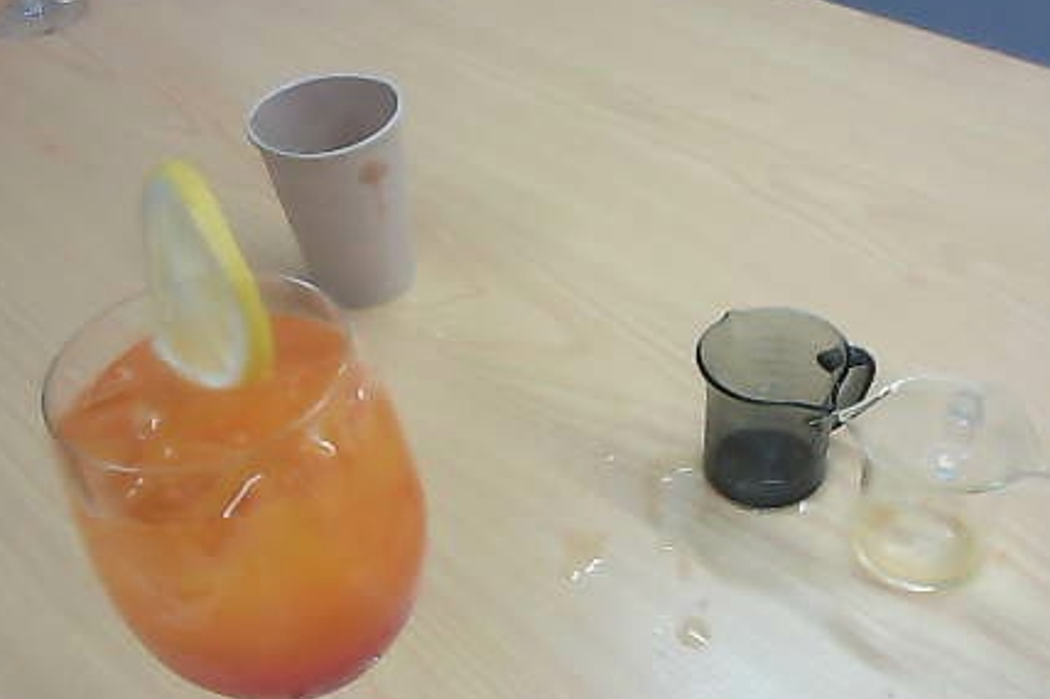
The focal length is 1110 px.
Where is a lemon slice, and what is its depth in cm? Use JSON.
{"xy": [209, 320], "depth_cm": 24.4}
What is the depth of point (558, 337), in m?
0.55
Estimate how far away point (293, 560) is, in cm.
23.0
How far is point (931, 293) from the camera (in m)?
0.55
